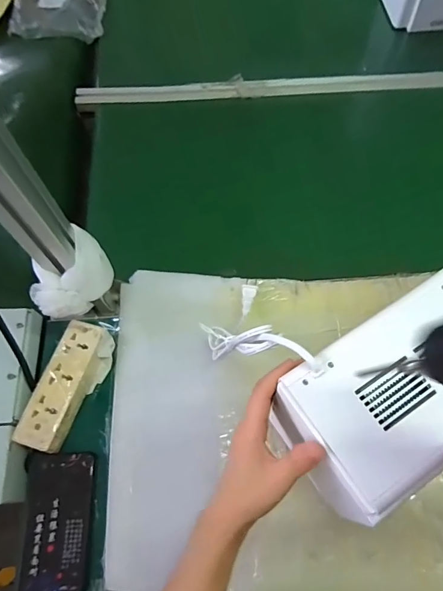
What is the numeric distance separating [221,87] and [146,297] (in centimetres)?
47.8

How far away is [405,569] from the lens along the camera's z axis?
1.299 feet

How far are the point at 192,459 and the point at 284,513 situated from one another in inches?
5.76

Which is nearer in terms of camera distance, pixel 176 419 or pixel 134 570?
pixel 134 570

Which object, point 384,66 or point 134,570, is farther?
point 384,66

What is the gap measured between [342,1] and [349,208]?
0.568 metres

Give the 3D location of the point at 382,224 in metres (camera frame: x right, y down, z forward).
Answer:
(0.319, -0.136, 0.760)

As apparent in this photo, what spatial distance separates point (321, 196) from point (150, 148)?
347 mm

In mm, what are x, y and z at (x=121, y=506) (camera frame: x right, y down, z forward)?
(-122, 260, 462)

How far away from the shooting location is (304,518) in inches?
16.77

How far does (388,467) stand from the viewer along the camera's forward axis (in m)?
0.285

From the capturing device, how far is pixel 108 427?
19.95 inches

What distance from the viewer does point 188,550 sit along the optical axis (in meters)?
0.335

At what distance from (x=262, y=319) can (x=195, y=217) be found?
0.343 meters

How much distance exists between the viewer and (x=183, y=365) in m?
0.558

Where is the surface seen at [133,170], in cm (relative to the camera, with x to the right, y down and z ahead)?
(-16.2, -23.1, 78.7)

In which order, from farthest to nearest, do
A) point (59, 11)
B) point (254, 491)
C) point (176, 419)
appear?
1. point (59, 11)
2. point (176, 419)
3. point (254, 491)

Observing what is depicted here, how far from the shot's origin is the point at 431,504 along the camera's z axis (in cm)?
43.1

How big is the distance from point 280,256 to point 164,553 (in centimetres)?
59.0

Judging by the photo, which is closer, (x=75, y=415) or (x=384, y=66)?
(x=75, y=415)

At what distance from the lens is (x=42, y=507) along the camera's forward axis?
463mm

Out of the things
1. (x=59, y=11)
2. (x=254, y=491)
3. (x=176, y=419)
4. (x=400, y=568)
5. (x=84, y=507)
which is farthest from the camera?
(x=59, y=11)

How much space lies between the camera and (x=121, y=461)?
1.593 feet
